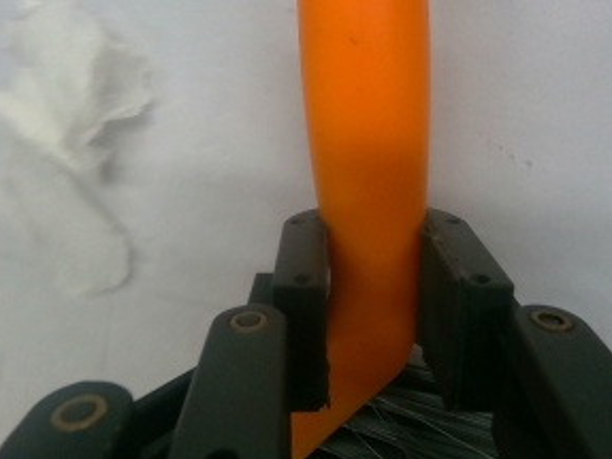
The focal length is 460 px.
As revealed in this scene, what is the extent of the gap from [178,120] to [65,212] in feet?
0.154

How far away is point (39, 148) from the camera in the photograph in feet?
0.471

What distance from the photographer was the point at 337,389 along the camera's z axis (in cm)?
10.0

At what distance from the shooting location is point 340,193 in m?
0.089

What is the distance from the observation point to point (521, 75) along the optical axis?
115 millimetres

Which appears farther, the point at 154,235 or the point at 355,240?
the point at 154,235

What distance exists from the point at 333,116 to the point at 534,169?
63 millimetres

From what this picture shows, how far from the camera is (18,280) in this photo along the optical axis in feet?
0.505

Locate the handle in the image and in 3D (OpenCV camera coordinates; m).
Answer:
(369, 116), at (0.012, -0.020, 0.083)

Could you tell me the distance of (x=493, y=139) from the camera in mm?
118

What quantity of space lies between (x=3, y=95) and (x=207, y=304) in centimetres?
9.1

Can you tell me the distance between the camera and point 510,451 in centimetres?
7.2

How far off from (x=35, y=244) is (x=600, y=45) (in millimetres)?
172

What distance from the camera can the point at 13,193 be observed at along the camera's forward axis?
15.1 centimetres

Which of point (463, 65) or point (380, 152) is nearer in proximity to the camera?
point (380, 152)

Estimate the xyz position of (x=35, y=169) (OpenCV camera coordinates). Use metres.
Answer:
(-0.084, -0.019, 0.148)

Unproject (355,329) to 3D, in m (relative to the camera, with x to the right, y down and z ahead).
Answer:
(0.010, 0.021, 0.096)
